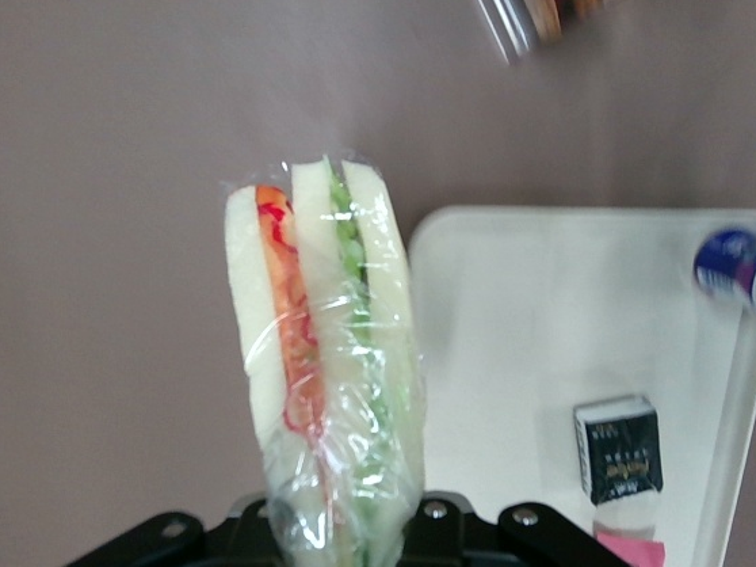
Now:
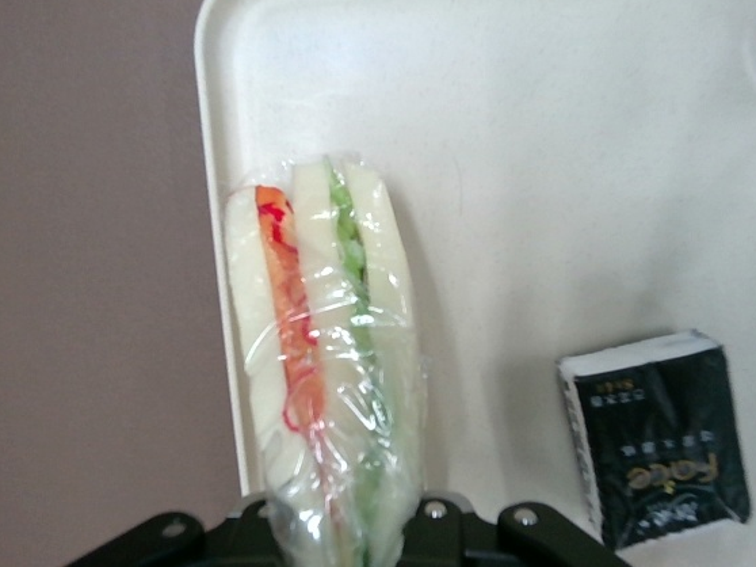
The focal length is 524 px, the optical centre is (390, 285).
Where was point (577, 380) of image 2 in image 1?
[586, 422]
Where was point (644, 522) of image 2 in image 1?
[612, 491]
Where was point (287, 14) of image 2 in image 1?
[455, 232]
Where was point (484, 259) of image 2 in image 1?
[542, 358]
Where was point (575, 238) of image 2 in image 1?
[588, 349]
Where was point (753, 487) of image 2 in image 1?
[665, 474]
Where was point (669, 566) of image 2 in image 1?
[620, 513]
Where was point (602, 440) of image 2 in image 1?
[595, 452]
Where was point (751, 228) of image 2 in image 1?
[674, 349]
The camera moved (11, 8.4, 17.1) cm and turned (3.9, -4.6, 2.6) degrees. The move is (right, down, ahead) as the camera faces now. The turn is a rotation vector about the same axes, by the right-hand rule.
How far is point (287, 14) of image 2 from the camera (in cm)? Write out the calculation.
In image 1: (455, 232)
Lens distortion: small
Without the rotation = (455, 232) rotated by (-3.9, 4.6, -2.6) degrees = (496, 264)
Disparity in y = 264 - 14 = 250 px
Pixels from centre = 264 - 285 = -21 px
Depth = (focal length * move down - pixels from centre * move ahead) / disparity = (524 * 8.4 - (-21) * 17.1) / 250 = (4401.6 - (-359.1)) / 250 = 4760.7 / 250 = 19.0 cm
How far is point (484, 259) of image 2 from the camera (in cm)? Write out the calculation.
In image 1: (542, 358)
Lens distortion: small
Without the rotation = (542, 358) rotated by (-3.9, 4.6, -2.6) degrees = (595, 389)
Disparity in y = 389 - 259 = 130 px
Pixels from centre = 389 - 285 = 104 px
Depth = (focal length * move down - pixels from centre * move ahead) / disparity = (524 * 8.4 - 104 * 17.1) / 130 = (4401.6 - 1778.4) / 130 = 2623.2 / 130 = 20.2 cm
